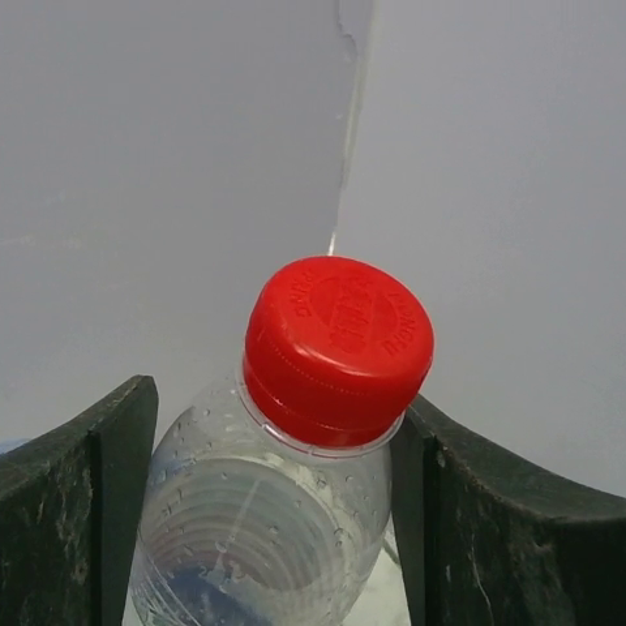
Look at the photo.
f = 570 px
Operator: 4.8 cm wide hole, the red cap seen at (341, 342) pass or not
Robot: Yes
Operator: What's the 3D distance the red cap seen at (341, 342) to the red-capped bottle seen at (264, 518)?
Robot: 4.4 cm
